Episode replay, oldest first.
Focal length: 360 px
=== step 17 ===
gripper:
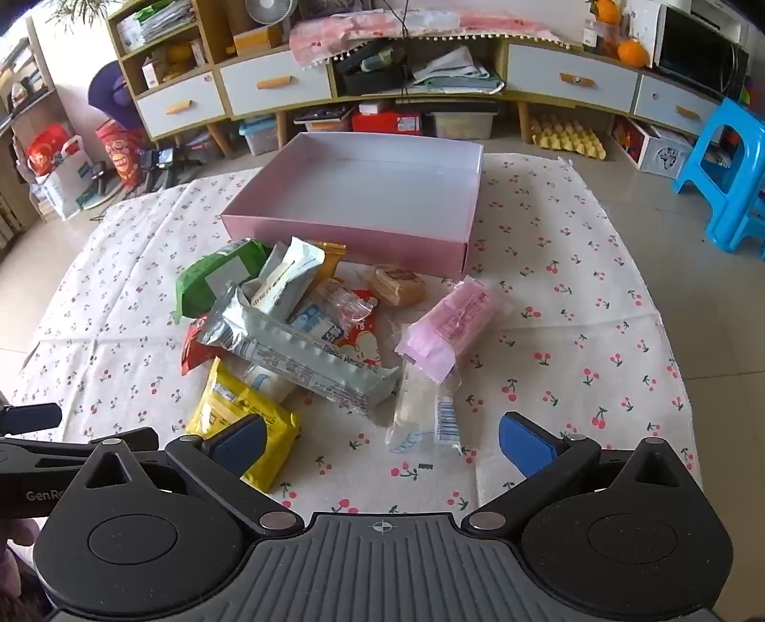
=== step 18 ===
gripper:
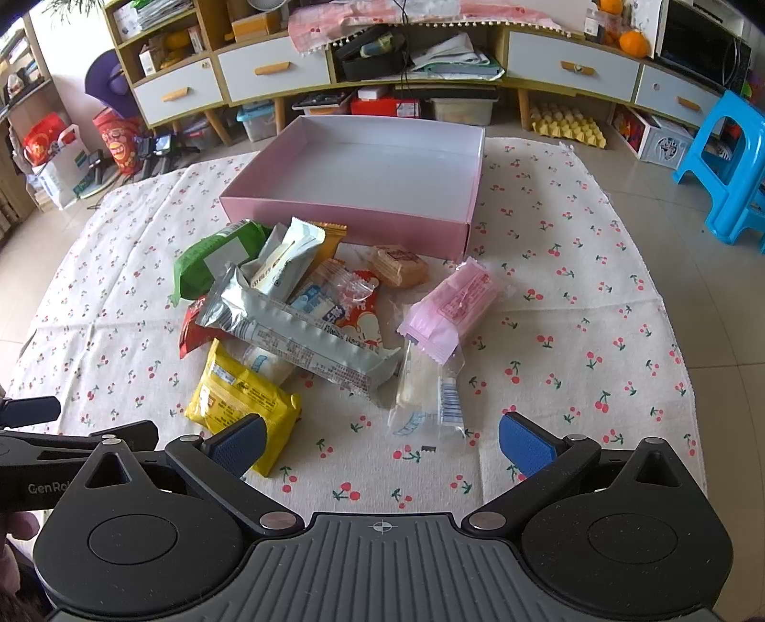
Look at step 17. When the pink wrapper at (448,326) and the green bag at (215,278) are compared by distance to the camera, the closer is the pink wrapper.
